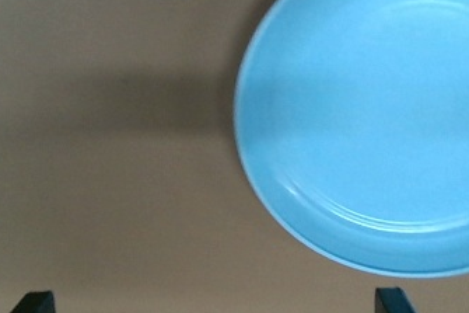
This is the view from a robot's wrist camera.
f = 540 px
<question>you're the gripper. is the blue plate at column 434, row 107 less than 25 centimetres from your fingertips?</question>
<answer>Yes</answer>
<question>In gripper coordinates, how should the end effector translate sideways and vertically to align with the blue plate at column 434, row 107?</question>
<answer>Right: 11.1 centimetres, up: 4.0 centimetres</answer>
